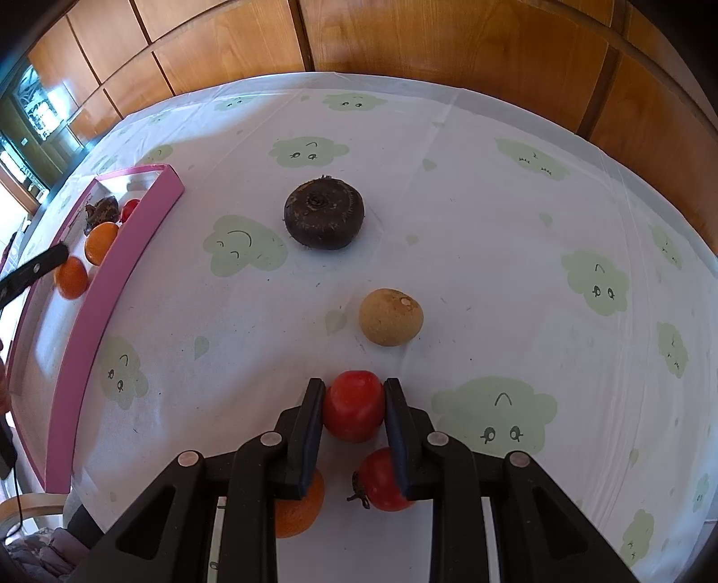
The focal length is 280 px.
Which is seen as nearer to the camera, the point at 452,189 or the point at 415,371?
the point at 415,371

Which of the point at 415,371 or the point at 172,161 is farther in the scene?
the point at 172,161

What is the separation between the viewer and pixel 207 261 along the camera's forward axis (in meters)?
0.16

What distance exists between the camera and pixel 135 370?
13.4cm

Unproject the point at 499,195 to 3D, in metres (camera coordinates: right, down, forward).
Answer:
(0.101, -0.081, 0.158)

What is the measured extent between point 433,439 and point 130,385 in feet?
0.58

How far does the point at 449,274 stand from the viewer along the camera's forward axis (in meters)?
0.14

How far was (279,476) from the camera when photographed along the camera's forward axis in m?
0.07

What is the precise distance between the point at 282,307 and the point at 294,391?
1.77 inches

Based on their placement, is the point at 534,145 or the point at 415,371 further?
the point at 534,145

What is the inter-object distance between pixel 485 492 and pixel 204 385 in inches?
5.40

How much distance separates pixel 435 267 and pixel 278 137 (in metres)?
0.18

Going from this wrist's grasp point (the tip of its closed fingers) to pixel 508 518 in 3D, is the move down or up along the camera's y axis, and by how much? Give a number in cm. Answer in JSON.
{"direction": "down", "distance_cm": 1.8}

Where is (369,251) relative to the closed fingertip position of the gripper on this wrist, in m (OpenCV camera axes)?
(0.008, -0.071, 0.021)

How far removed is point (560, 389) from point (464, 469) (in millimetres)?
93

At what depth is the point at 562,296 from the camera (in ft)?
0.42

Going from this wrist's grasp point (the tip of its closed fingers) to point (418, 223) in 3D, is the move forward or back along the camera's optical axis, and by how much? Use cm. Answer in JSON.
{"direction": "forward", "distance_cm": 2.5}

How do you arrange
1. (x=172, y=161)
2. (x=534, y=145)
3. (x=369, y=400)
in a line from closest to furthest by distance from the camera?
1. (x=369, y=400)
2. (x=534, y=145)
3. (x=172, y=161)

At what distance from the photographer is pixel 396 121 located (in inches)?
7.74

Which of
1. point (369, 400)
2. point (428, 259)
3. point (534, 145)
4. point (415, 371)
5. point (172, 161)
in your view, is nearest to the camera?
point (369, 400)

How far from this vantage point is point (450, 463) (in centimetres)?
6.6

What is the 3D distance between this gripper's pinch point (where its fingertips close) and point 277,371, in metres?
0.04

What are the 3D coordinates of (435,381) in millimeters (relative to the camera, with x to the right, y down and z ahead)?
(38, 32, 122)

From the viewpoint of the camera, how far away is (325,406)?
0.349ft

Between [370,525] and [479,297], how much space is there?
125mm

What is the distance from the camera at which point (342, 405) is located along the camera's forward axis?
0.10 meters

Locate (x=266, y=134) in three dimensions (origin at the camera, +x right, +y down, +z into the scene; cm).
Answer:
(-8.1, -16.6, 20.8)
